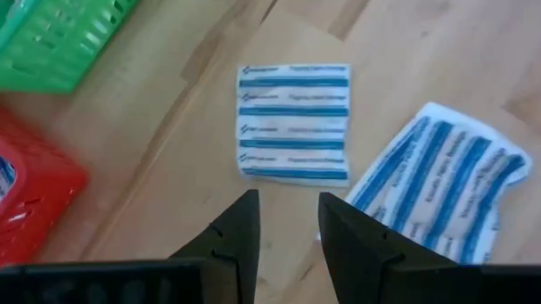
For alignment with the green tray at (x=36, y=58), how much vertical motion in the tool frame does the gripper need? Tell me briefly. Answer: Go 0.052 m up.
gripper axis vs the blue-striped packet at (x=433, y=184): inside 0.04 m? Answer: no
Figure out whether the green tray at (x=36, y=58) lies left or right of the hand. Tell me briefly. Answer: Left, that's it.
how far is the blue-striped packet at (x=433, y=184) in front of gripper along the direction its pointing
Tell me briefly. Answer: 0.032 m or so.
